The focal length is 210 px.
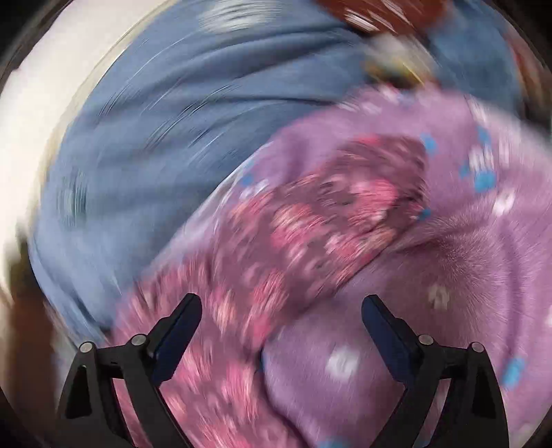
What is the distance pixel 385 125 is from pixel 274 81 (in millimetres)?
221

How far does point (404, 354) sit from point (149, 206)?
434 millimetres

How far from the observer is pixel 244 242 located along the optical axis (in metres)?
0.214

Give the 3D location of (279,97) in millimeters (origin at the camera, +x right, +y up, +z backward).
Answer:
(-1, 239, -307)

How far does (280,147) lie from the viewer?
261 mm

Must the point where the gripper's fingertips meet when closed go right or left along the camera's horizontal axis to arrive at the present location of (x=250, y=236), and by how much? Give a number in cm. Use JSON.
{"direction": "left", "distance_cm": 3.1}

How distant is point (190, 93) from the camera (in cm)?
28.3

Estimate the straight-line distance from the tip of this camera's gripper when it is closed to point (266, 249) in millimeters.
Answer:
71

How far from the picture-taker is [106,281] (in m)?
0.392

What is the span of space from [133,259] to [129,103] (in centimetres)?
33.1

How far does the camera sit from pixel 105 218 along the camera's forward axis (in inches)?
13.68

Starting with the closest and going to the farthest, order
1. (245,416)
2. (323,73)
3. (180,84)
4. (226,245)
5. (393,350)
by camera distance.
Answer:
(393,350) → (245,416) → (226,245) → (180,84) → (323,73)

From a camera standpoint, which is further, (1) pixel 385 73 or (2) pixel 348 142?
(1) pixel 385 73

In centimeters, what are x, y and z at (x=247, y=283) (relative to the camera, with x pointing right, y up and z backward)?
(-2.9, -4.3, -18.7)

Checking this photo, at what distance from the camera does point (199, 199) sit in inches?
14.31

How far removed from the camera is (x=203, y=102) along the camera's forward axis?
0.292m

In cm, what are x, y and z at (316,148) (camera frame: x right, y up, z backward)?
(4.3, 10.2, -23.1)

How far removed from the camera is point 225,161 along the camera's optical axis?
1.110ft

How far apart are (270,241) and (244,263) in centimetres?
3.3

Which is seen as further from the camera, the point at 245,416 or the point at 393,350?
the point at 245,416

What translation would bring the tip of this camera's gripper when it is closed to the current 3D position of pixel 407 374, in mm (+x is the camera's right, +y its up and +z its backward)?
(46, -15, 74)

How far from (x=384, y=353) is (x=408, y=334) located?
0.016m

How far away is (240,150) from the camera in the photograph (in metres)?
0.327

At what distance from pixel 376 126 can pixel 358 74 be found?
0.182 metres

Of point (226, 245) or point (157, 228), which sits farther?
point (157, 228)

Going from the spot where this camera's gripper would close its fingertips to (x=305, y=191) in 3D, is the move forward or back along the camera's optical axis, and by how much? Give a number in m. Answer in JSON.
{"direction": "forward", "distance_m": 0.070}

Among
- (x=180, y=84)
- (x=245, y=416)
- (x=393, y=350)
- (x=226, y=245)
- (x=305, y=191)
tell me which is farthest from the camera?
(x=180, y=84)
